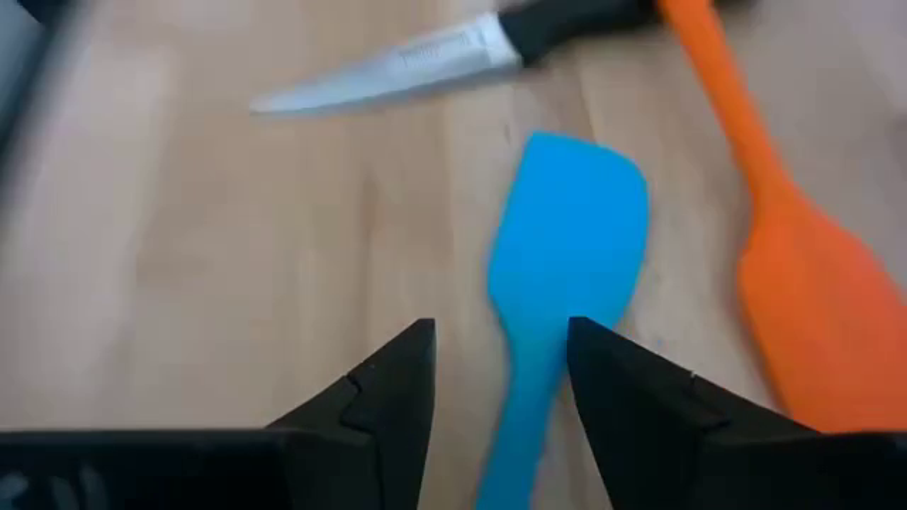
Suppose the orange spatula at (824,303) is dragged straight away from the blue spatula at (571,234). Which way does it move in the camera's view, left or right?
right

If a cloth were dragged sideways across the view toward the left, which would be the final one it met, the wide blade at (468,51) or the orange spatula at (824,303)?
the wide blade

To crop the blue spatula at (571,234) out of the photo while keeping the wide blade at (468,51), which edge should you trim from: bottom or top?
bottom

